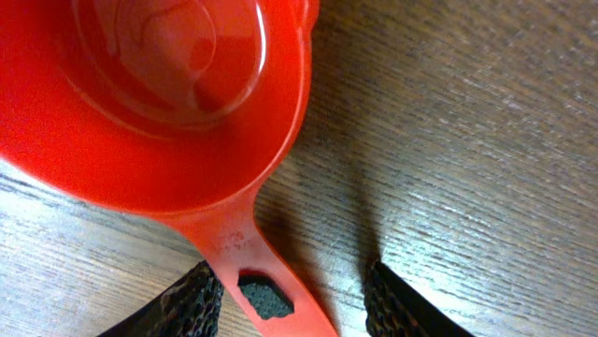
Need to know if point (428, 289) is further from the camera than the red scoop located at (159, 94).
yep
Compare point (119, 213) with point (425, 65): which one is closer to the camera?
point (425, 65)
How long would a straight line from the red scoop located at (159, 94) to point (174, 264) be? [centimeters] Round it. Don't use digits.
six centimetres
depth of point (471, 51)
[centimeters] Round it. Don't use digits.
seven centimetres
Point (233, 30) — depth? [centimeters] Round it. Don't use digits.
seven centimetres
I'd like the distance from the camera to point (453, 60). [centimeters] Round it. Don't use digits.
seven centimetres
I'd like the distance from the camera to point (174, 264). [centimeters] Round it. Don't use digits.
ten centimetres
